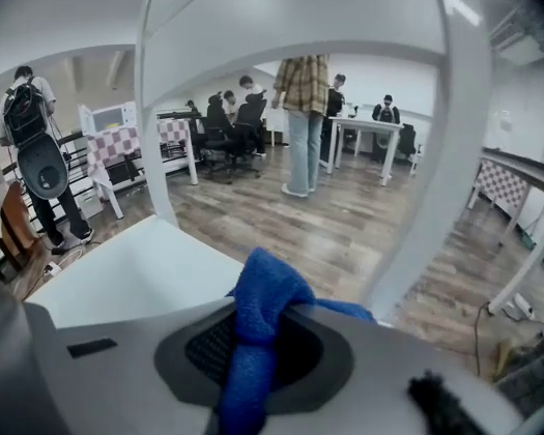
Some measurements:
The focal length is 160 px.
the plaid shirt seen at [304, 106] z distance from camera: 100.6 cm.
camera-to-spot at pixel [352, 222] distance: 105.2 cm.
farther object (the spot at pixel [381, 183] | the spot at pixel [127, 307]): The spot at pixel [381, 183].
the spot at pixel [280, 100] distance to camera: 108.4 cm.
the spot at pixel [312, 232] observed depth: 95.1 cm.
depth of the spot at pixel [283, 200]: 133.5 cm.
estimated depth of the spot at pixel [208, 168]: 237.9 cm.
